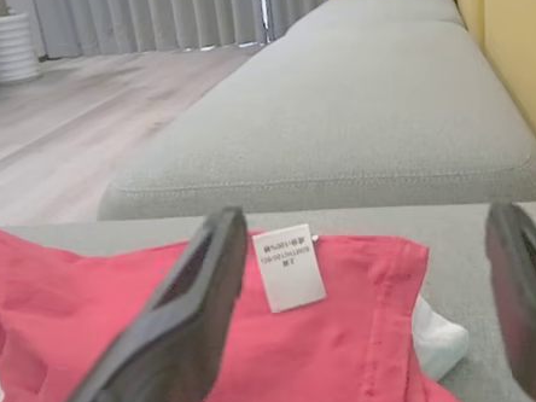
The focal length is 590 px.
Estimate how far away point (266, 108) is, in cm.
86.9
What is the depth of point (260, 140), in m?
0.75
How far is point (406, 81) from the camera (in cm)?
94.8
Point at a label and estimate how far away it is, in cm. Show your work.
Position in the image: (285, 248)
Edges: (279, 230), (299, 305)
Size in the image = √((299 − 279)² + (305 − 230)²) = 78 px
Real size ≈ 3.3 cm
Depth = focal length × real size / size in the image = 590 × 3.3 / 78 = 25.0 cm
